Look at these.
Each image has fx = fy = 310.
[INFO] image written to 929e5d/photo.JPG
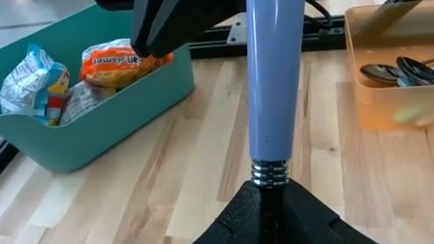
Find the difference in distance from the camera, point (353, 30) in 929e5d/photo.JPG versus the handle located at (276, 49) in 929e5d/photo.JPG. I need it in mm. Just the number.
362
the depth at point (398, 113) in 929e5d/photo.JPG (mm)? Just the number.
326
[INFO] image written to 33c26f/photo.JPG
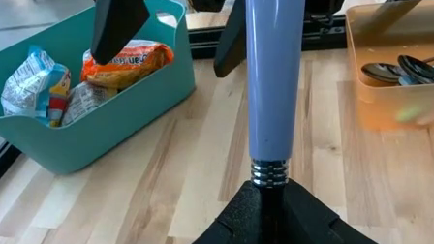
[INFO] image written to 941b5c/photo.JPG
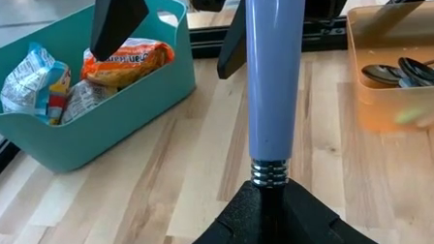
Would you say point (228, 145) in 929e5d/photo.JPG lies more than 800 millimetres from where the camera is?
no
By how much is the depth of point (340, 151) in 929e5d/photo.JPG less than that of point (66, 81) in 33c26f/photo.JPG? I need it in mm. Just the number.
69
